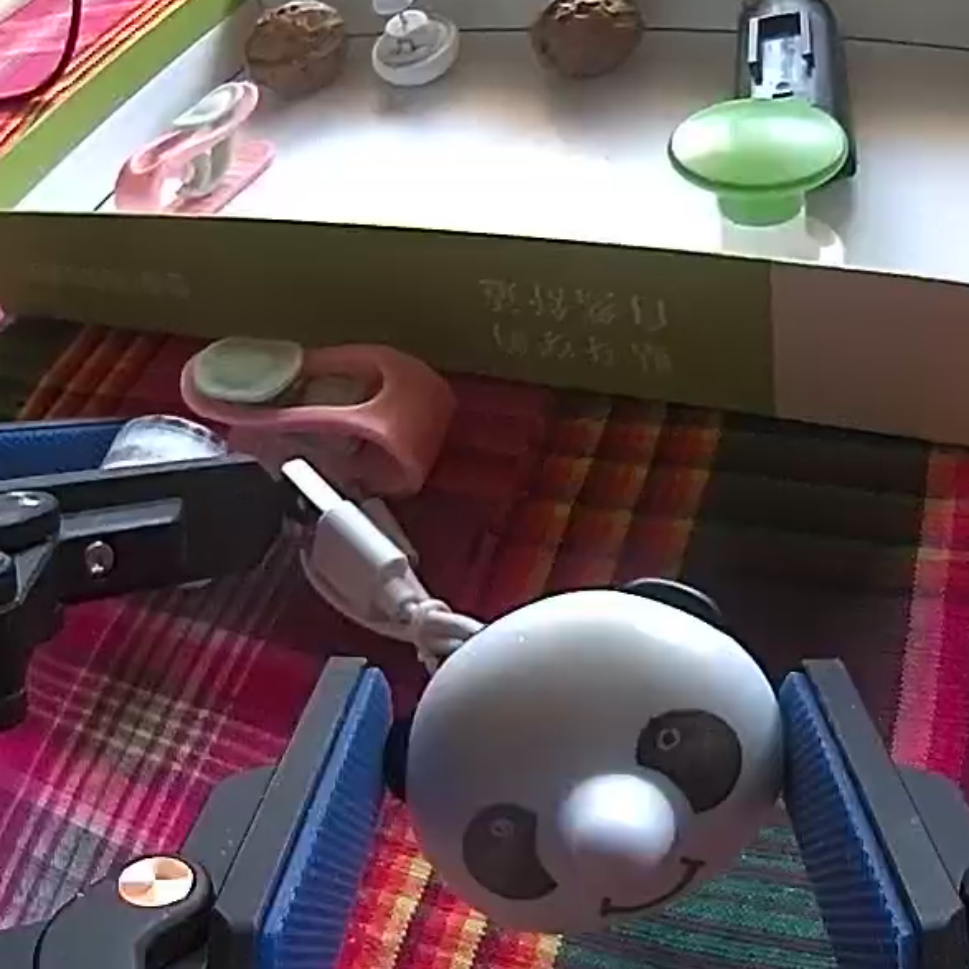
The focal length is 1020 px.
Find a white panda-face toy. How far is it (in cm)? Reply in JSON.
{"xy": [595, 748], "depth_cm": 10.7}
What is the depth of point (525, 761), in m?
0.107
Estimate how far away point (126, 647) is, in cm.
16.4
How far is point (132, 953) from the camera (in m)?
0.066
